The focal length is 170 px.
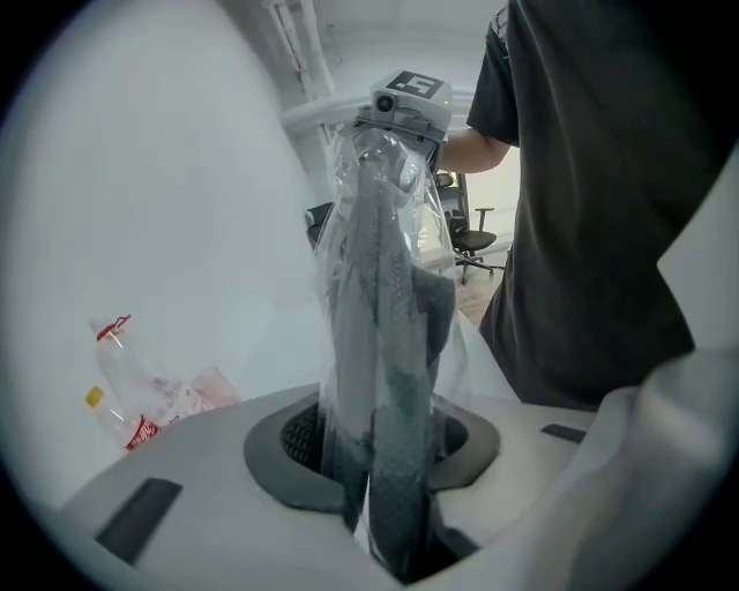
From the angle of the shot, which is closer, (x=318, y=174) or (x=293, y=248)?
(x=293, y=248)

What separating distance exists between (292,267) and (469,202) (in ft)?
8.400

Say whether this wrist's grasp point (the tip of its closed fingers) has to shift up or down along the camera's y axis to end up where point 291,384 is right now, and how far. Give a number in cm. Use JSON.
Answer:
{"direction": "down", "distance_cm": 14.0}

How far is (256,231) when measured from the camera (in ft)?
2.063

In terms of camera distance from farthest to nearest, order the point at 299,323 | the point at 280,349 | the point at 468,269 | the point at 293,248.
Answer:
the point at 468,269
the point at 293,248
the point at 299,323
the point at 280,349

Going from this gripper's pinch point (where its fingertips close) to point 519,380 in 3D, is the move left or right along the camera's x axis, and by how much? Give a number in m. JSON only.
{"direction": "right", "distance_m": 0.201}

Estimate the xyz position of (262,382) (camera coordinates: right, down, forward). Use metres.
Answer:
(-0.254, 0.207, 0.347)

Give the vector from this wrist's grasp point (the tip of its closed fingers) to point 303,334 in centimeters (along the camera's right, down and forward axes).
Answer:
(-20.3, 6.1, 36.9)

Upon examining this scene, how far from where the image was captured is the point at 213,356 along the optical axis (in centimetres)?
31.2

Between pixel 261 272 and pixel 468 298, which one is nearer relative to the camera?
pixel 261 272

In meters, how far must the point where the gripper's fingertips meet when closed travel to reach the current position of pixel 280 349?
0.434

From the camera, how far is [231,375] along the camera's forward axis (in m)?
0.348

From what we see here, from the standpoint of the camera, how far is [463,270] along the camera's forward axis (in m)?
2.072

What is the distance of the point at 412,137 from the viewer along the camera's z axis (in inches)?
5.26

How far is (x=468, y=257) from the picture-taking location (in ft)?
6.594

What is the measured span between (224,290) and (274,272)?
1.069 ft

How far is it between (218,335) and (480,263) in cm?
254.0

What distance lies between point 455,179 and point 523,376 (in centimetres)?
272.5

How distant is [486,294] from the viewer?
161.6cm

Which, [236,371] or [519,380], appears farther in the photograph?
[236,371]

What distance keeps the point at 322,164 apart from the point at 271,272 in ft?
5.970

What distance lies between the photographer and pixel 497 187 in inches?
79.69

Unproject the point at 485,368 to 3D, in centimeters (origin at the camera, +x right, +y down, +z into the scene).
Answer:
(19.5, 12.6, 25.2)

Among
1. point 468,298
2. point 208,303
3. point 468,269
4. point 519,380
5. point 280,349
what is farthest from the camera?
point 468,269

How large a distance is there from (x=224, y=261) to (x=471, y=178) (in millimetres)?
2910

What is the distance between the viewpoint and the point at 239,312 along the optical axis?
44.7cm

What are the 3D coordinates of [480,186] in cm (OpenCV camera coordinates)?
(160.9, -158.8, 205.0)
